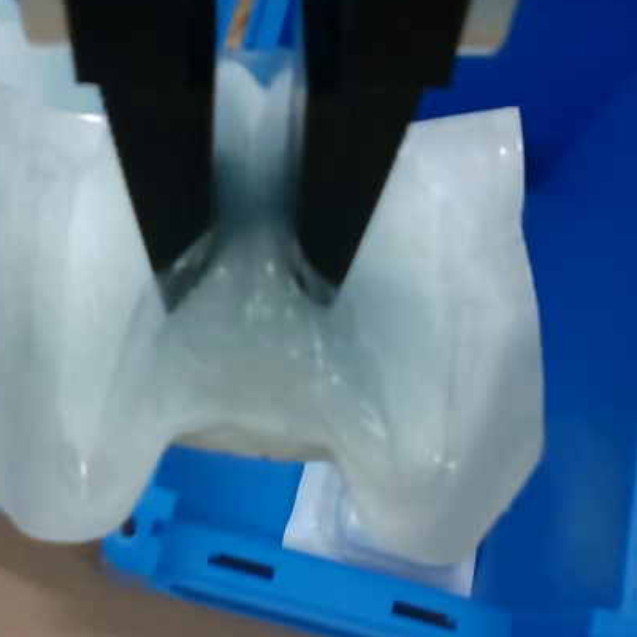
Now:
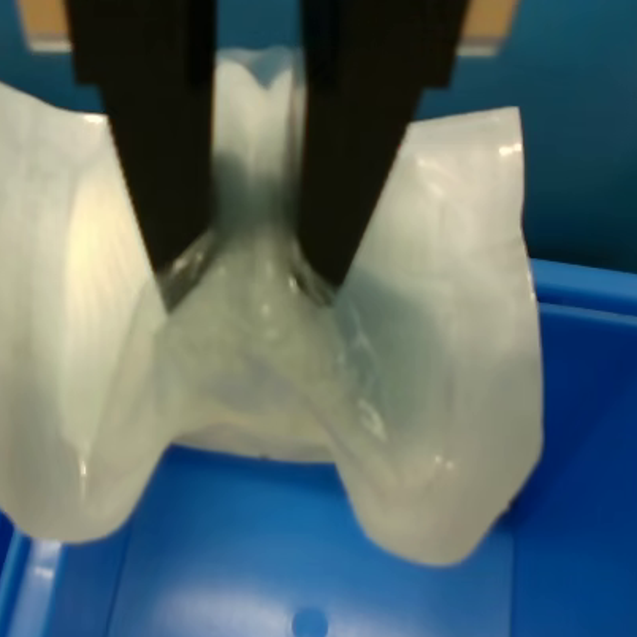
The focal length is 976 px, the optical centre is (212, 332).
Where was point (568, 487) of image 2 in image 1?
[589, 140]
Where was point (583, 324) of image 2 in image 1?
out of view
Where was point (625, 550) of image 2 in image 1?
out of view
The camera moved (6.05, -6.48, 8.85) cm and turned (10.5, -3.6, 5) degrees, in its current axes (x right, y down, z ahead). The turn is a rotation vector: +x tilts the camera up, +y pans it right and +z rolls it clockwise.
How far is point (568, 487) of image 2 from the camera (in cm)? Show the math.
Match in image 1: (589, 140)
Lens distortion: small
Without the rotation = (589, 140) rotated by (-10.5, 3.6, -5) degrees = (641, 284)
Shift in y = 284 - 487 = -203 px
Pixels from centre = 284 - 332 = -48 px
Depth = (focal length × move down - pixels from centre × move ahead) / shift = (976 × (-6.48) - (-48) × 8.85) / (-203) = (-6324.48 - (-424.8)) / (-203) = -5899.68 / (-203) = 29.1 cm
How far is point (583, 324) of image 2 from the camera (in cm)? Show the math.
Match in image 1: out of view, so can't triangulate
Depth by eye ≈ 24.9 cm
